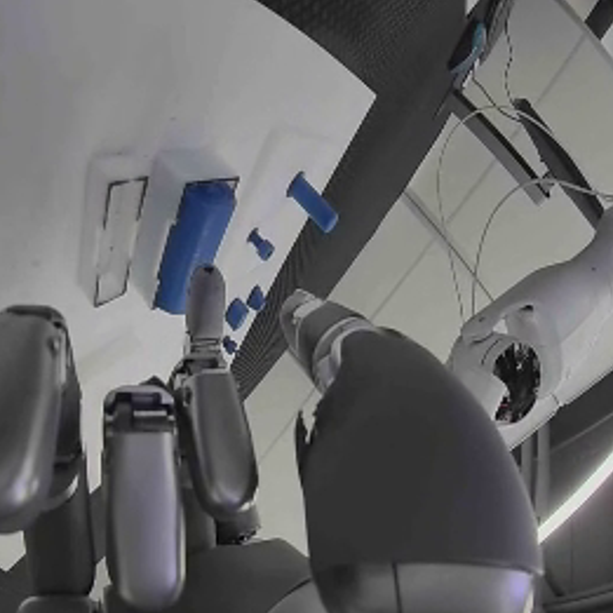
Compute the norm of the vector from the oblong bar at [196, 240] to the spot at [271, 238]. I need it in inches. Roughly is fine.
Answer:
6
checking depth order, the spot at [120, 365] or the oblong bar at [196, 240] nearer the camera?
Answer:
oblong bar at [196, 240]
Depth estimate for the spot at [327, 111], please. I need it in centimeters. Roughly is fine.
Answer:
24
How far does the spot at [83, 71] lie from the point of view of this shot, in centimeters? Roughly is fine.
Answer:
8
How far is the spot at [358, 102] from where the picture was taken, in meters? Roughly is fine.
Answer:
0.27
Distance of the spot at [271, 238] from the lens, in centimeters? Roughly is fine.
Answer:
31
